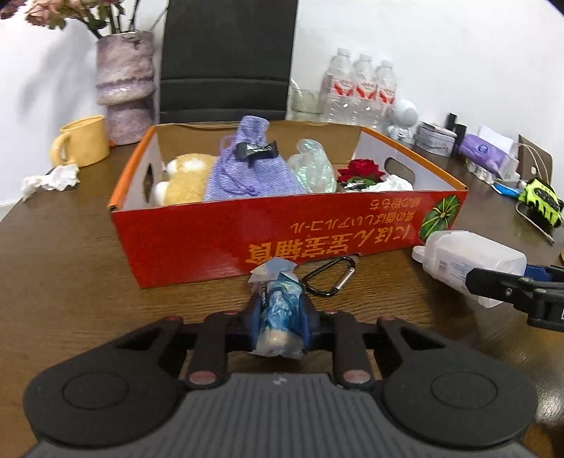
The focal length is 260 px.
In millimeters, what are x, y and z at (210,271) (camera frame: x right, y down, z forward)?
(-52, 26, 190)

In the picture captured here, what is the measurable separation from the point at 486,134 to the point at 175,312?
32.87 inches

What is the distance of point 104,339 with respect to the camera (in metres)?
0.139

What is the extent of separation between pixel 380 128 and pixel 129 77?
61.7cm

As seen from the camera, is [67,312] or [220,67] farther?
[220,67]

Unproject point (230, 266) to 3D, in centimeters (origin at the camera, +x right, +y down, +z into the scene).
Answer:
(-3.7, 2.2, 19.2)

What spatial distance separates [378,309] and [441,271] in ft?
0.219

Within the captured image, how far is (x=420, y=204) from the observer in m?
0.213

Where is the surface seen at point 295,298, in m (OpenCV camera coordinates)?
(0.008, 0.033, 0.136)

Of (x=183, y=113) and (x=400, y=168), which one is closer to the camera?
(x=400, y=168)

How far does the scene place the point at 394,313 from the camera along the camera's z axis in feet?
0.610

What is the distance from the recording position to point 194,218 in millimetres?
156

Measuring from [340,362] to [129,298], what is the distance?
16.7 centimetres

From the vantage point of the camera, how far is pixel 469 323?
17.7 centimetres

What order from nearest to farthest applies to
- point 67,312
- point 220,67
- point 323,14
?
point 67,312 < point 220,67 < point 323,14

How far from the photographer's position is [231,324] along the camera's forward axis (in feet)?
0.318

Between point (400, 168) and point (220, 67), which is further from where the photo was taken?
point (220, 67)

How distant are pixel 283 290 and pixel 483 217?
408mm

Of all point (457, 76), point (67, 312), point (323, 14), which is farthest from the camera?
point (457, 76)

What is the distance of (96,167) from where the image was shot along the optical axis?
36.0cm

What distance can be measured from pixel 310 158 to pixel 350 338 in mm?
218

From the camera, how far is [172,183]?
0.203m

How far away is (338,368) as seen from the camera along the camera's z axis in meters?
0.065
